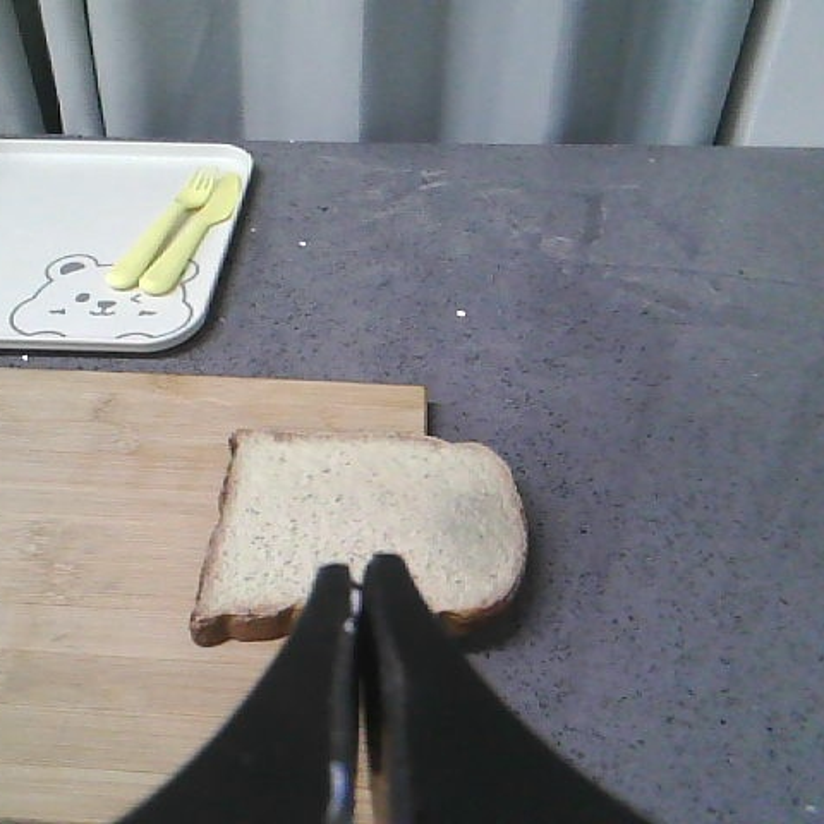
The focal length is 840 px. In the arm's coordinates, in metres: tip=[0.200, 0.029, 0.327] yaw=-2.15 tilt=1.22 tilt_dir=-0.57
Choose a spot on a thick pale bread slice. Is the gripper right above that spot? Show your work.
Thick pale bread slice: at (308, 502)
Where the gripper would land: below the image
Offset right in the image: about -0.034 m
Offset up in the image: about 0.192 m
Image right, in the arm's axes = (cos(yaw), sin(yaw)) = (cos(-2.15), sin(-2.15)) = (-0.547, -0.837)
Image up, in the arm's axes = (-sin(yaw), cos(yaw)) = (0.837, -0.547)
Move = offset right * image right + offset up * image up = -0.034 * (-0.547, -0.837) + 0.192 * (0.837, -0.547) = (0.179, -0.077) m
Goal = tip + move = (0.200, 0.029) + (0.179, -0.077) = (0.379, -0.048) m
Distance to move = sqrt(0.179^2 + (-0.077)^2) = 0.195 m
Lined up (within 0.02 m)? 0.195 >= 0.02, so no
